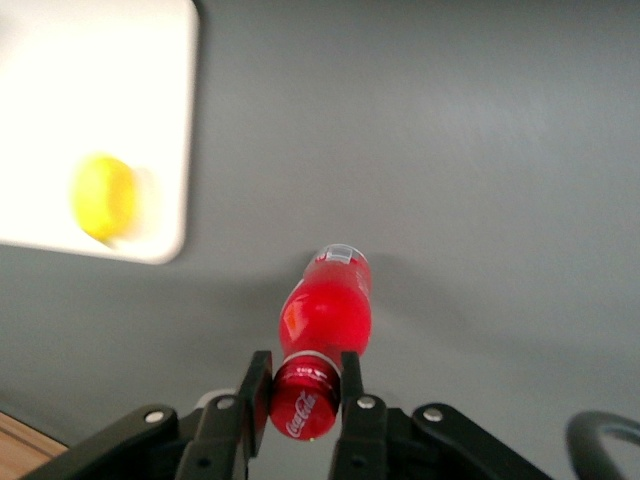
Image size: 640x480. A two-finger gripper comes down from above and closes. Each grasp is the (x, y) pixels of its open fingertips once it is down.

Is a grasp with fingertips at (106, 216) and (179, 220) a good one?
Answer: No

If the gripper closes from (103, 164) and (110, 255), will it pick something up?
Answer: No

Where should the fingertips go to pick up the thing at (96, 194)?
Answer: [[112, 151], [114, 245]]

